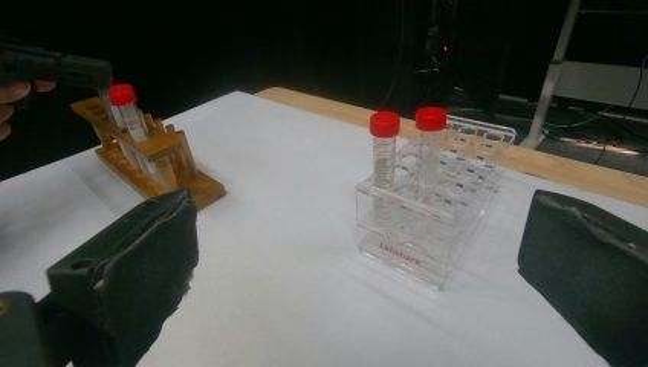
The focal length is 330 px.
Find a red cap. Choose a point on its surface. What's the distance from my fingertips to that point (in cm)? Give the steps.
Where the fingertips would meet: at (349, 202), depth ≈ 11.2 cm
Red cap: at (385, 120), depth ≈ 22.9 cm
Ahead = object depth - fingertip depth = 22.9 - 11.2 = 11.7 cm
Right of the fingertips ≈ 3.4 cm
Down from the fingertips ≈ -5.0 cm
Straight-line distance = √(ahead² + right² + down²) = √(11.7² + 3.4² + (-5.0)²) = 13.2 cm
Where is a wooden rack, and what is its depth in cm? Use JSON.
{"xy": [165, 150], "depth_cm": 31.6}
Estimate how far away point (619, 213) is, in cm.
31.2
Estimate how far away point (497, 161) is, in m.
0.279
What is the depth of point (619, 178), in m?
0.387
